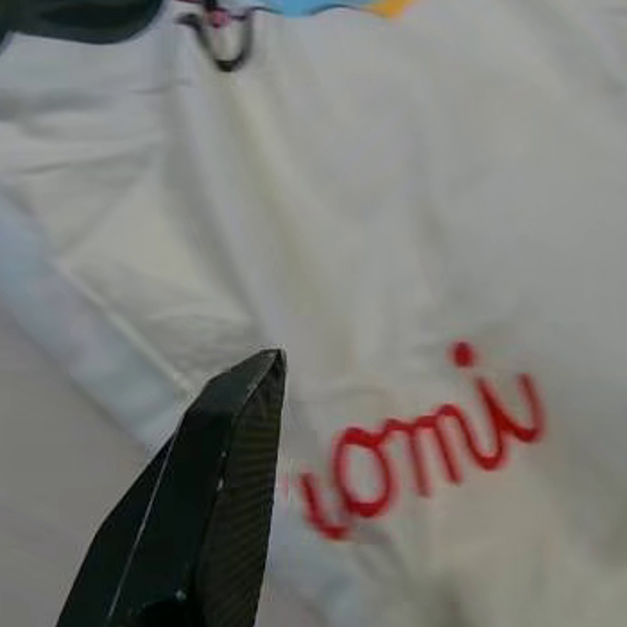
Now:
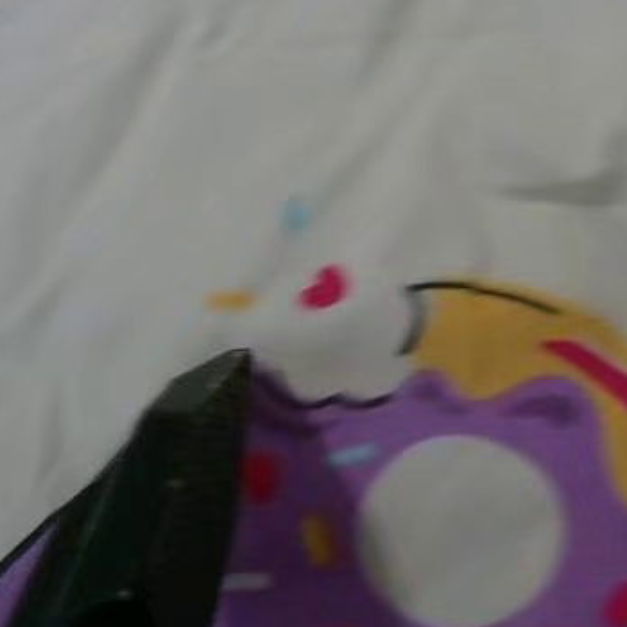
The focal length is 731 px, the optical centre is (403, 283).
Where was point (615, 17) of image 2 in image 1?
out of view
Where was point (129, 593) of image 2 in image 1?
on the gripper
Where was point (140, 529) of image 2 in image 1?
on the gripper
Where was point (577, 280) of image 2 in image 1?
out of view
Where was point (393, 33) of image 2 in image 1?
out of view
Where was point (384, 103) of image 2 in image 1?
out of view
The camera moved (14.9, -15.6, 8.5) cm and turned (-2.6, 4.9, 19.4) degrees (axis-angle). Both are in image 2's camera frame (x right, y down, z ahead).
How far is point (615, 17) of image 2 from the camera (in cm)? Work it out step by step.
Same point in image 1: out of view, so can't triangulate
Depth ≈ 15.8 cm
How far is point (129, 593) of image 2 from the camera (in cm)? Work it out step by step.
Same point in image 1: it moves with the camera, so can't triangulate
Depth ≈ 6.6 cm
